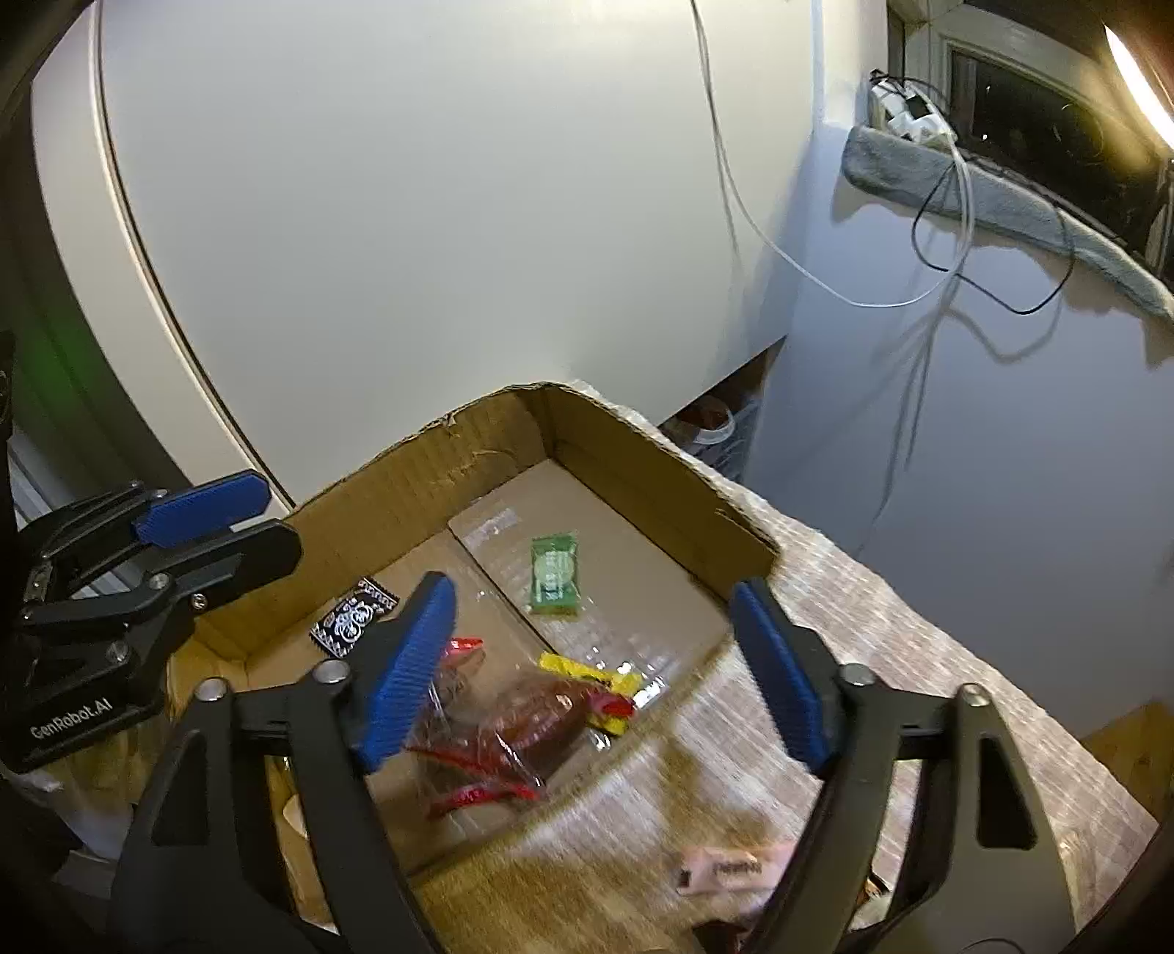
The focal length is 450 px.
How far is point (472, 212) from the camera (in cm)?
22.8
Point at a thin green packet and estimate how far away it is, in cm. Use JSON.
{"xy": [552, 555], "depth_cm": 22.4}
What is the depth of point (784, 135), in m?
0.354
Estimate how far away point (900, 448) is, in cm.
52.8
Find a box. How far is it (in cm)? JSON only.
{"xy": [629, 488], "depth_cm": 23.2}
